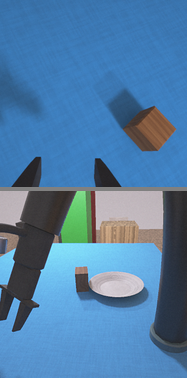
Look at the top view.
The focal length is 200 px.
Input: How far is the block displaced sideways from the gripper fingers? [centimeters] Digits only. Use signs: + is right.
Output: 8.8
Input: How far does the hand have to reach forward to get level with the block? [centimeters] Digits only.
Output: 5.8
